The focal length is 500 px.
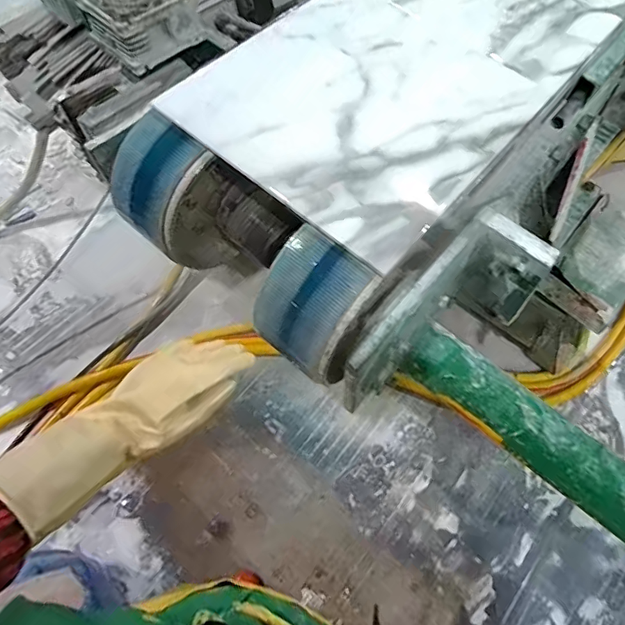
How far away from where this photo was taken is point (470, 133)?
2.371 ft

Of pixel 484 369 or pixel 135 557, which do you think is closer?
pixel 484 369

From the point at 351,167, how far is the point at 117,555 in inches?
40.71

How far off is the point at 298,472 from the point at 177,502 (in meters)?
0.288

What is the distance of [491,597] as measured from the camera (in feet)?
3.736

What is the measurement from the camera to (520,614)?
3.683ft

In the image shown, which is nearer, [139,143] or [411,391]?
[139,143]

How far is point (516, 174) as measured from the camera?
0.874 meters

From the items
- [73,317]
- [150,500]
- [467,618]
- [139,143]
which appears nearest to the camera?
[139,143]

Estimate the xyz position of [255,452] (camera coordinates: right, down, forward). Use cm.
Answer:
(-13.6, 34.5, 130.7)

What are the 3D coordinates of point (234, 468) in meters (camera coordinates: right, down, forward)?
(-0.182, 0.380, 1.293)

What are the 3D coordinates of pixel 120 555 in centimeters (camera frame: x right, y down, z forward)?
(-42.0, 53.9, 122.3)

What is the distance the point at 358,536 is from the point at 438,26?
3.608ft

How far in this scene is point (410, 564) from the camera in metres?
1.172

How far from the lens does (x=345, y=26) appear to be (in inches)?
32.36

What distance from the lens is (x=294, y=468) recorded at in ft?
4.209

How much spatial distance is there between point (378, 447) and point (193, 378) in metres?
0.842

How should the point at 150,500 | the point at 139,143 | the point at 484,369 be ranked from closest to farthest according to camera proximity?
the point at 484,369
the point at 139,143
the point at 150,500

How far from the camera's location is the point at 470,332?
1.425 metres

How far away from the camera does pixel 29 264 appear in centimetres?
153.9

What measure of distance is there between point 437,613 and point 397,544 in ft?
0.525

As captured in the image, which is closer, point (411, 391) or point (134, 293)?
point (411, 391)

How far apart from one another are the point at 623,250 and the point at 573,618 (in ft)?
2.788
